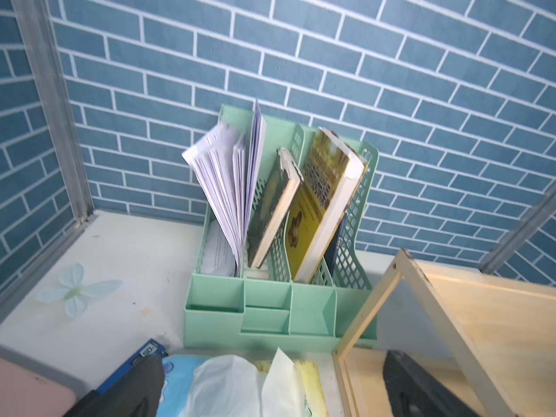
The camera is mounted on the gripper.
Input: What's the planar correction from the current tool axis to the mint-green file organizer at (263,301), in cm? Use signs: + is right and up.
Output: [-1.7, -21.6]
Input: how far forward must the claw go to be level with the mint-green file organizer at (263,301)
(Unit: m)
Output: 0.250
